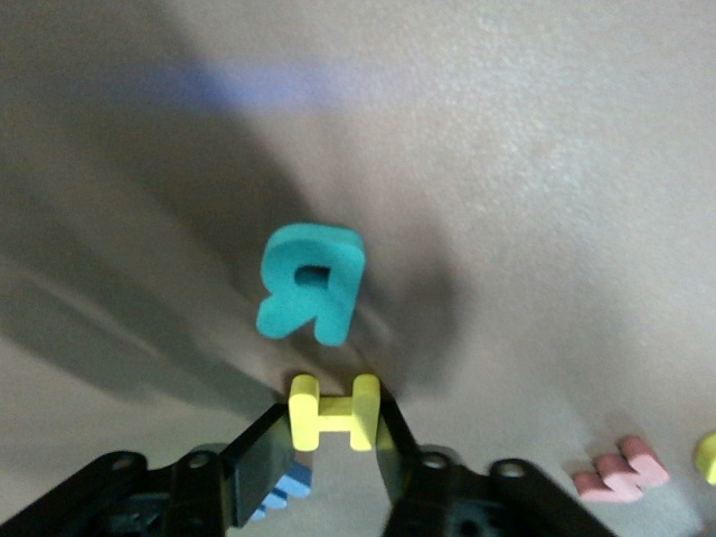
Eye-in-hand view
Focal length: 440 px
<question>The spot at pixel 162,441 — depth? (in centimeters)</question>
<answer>16.2 cm.</answer>
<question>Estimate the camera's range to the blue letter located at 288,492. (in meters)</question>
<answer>0.171 m.</answer>
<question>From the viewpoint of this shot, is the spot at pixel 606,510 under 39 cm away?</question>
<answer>Yes.</answer>
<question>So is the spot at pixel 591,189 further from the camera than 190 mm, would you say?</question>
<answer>No.</answer>
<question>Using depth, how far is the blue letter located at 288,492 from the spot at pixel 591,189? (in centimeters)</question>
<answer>15.2 cm.</answer>
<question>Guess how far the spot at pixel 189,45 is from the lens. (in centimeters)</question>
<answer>8.7 cm.</answer>
